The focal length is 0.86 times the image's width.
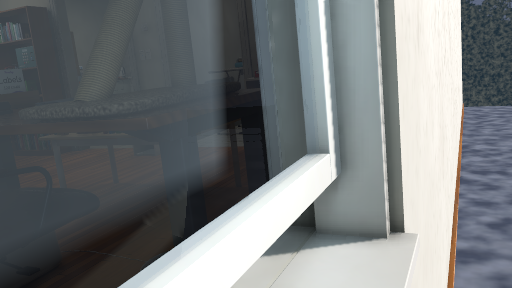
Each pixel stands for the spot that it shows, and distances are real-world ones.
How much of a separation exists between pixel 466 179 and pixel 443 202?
14.371 m

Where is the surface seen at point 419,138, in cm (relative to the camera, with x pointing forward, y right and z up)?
(85.1, 31.3, 1.1)

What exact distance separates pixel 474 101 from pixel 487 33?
4.482 meters

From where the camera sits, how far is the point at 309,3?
55.1 cm

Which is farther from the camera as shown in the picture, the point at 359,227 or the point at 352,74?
the point at 359,227

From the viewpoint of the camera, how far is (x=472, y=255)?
367.64 inches

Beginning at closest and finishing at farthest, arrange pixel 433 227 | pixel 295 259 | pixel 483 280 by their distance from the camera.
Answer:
1. pixel 295 259
2. pixel 433 227
3. pixel 483 280

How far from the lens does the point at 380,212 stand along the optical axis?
0.622 m

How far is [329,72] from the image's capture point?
1.914 ft

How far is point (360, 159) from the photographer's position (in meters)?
0.619

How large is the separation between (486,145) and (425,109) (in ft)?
66.214

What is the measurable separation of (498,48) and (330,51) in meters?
32.649

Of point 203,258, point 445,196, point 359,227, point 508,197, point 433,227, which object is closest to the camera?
point 203,258

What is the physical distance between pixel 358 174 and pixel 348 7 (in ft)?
0.744

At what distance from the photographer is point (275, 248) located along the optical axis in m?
0.637

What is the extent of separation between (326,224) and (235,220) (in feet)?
1.061

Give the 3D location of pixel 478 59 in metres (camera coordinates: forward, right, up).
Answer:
(29.474, 14.749, 5.601)

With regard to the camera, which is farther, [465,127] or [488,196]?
[465,127]

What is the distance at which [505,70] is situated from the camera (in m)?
28.685

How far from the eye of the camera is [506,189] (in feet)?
43.162

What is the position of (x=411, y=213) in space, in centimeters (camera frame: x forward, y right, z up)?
(71.8, 25.1, -11.2)

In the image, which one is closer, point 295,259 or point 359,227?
point 295,259

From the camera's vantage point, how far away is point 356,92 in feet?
1.975
